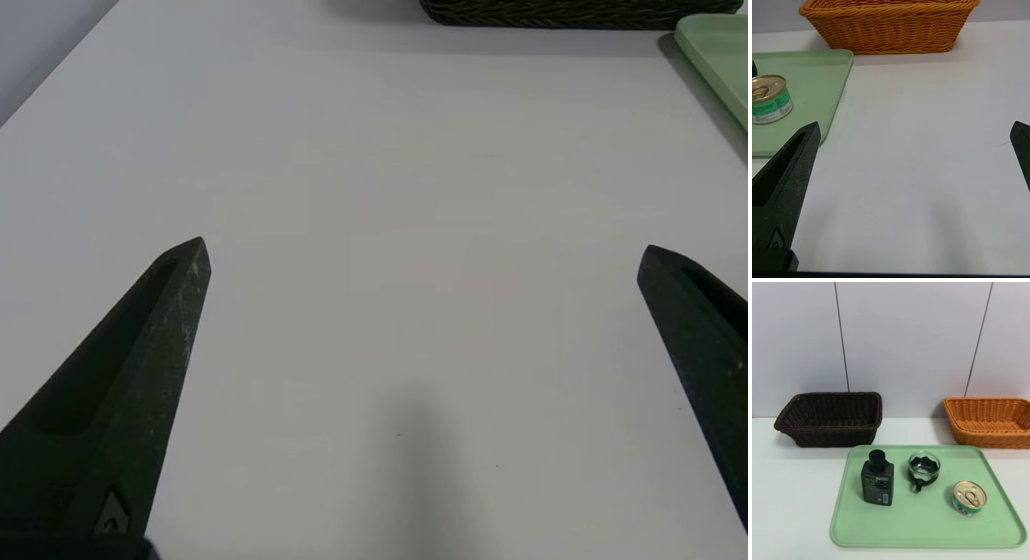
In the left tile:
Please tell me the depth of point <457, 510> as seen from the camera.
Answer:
Maybe 0.178m.
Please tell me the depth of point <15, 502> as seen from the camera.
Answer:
Maybe 0.064m.
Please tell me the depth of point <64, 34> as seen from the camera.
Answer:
Maybe 0.419m.
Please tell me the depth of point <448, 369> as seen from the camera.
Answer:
Maybe 0.215m.
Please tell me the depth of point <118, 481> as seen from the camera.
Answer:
Maybe 0.076m.
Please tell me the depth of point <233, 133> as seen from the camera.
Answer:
Maybe 0.331m.
